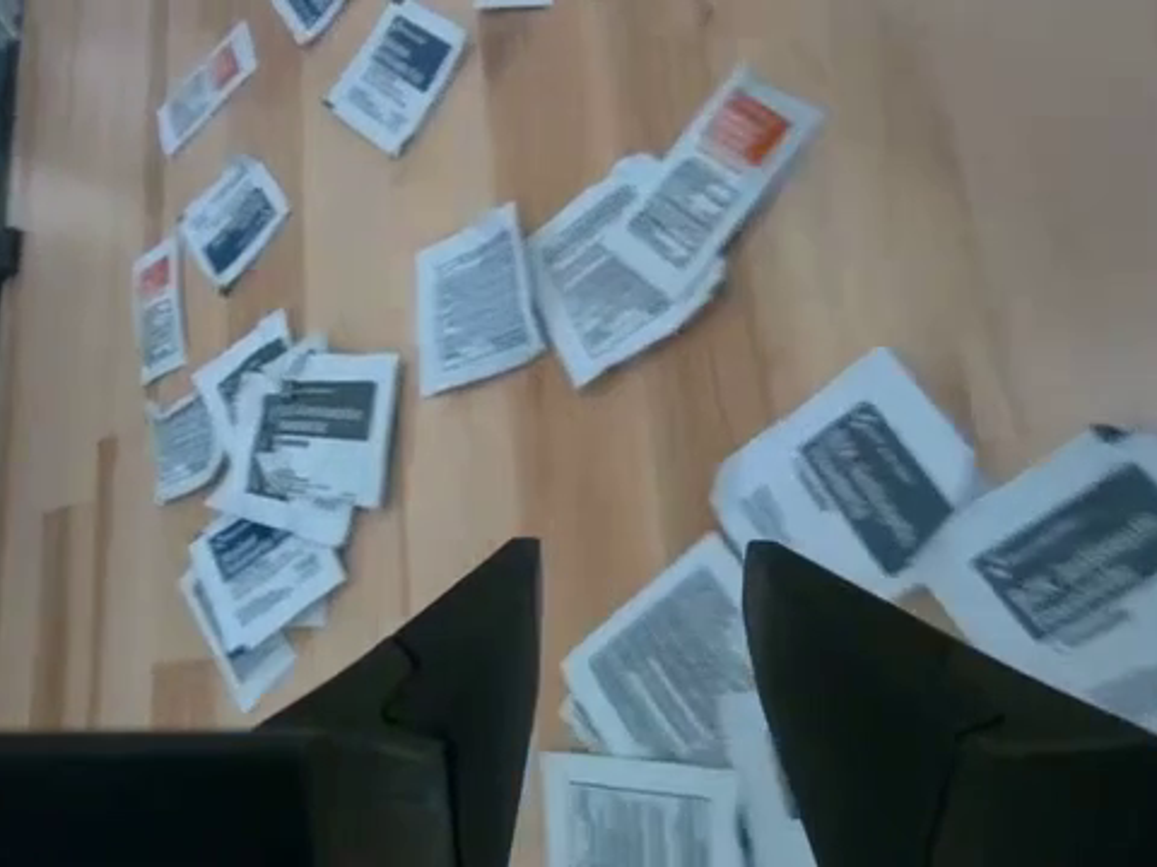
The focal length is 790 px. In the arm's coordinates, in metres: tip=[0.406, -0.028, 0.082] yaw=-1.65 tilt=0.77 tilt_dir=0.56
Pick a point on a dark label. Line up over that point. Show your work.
Dark label: pixel (1117, 533)
Going straight down, the gripper lands at: (802, 591)
Error right in the picture: about 0.063 m
Error up in the picture: about 0.010 m
Picture right, in the arm's axes = (cos(yaw), sin(yaw)) = (cos(-1.65), sin(-1.65)) = (-0.079, -0.997)
Picture up, in the arm's axes = (-sin(yaw), cos(yaw)) = (0.997, -0.079)
Move = error right * picture right + error up * picture up = 0.063 * (-0.079, -0.997) + 0.010 * (0.997, -0.079) = (0.005, -0.064) m
New position = tip + move = (0.406, -0.028) + (0.005, -0.064) = (0.411, -0.092) m
Length of the move = sqrt(0.005^2 + (-0.064)^2) = 0.064 m
Lined up already (within 0.02 m)? 0.064 >= 0.02, so no
